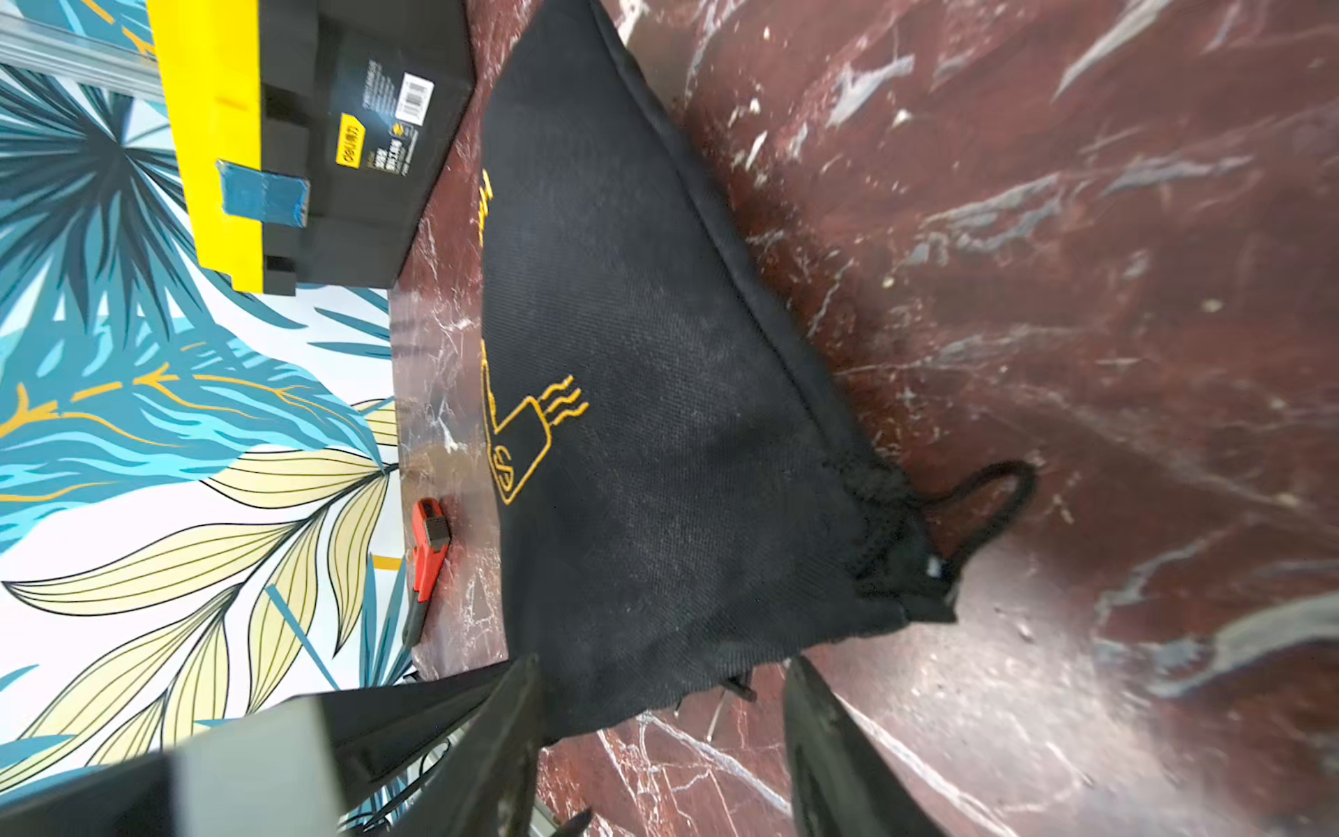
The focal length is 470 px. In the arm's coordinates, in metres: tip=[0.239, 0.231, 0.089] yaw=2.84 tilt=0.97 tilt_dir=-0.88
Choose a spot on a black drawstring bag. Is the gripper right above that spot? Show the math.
Black drawstring bag: at (713, 530)
Going straight down, the gripper lands at: (775, 627)
Gap right in the picture ≈ -0.021 m
Gap up in the picture ≈ 0.020 m
Picture right, in the arm's axes = (cos(yaw), sin(yaw)) = (cos(2.84), sin(2.84)) = (-0.955, 0.297)
Picture up, in the arm's axes = (-sin(yaw), cos(yaw)) = (-0.297, -0.955)
Move = gap right × picture right + gap up × picture up = -0.021 × (-0.955, 0.297) + 0.020 × (-0.297, -0.955) = (0.014, -0.025) m
Target = tip + move = (0.239, 0.231) + (0.014, -0.025) = (0.253, 0.206) m
Length of the move = √(0.014² + (-0.025)²) = 0.029 m
Lined up (within 0.02 m)? 0.029 ≥ 0.02, so no
